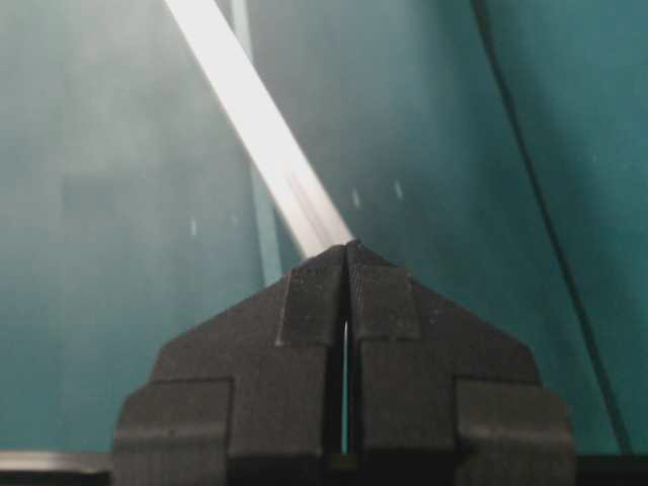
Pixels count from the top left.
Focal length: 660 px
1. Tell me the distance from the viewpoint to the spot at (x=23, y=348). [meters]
Approximately 0.429 m
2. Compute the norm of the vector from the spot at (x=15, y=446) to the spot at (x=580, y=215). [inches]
Approximately 15.4 in
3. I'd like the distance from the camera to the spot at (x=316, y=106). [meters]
Approximately 0.498 m
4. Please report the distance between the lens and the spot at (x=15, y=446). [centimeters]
Approximately 40.2 cm
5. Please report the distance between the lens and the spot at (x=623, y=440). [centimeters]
Approximately 38.3 cm
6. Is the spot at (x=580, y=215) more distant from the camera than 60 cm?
No
